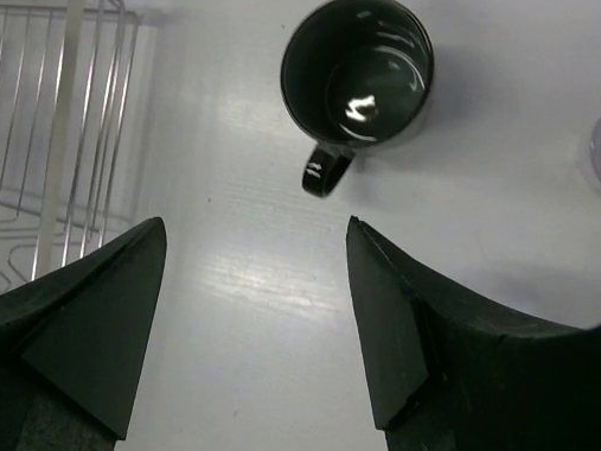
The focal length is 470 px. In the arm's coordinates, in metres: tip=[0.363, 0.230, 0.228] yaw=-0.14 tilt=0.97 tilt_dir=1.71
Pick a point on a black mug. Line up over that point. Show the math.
Black mug: at (358, 88)
Spot straight below the gripper: (372, 209)
Gap right in the picture: about -0.010 m
Gap up in the picture: about 0.092 m
Picture right, in the arm's axes = (cos(yaw), sin(yaw)) = (cos(-0.14), sin(-0.14)) = (0.990, -0.140)
Picture up, in the arm's axes = (-sin(yaw), cos(yaw)) = (0.140, 0.990)
Move = gap right * picture right + gap up * picture up = -0.010 * (0.990, -0.140) + 0.092 * (0.140, 0.990) = (0.003, 0.092) m
New position = tip + move = (0.363, 0.230) + (0.003, 0.092) = (0.366, 0.322) m
Distance to move = sqrt(0.003^2 + 0.092^2) = 0.092 m
Lined up already (within 0.02 m)? 0.092 >= 0.02, so no
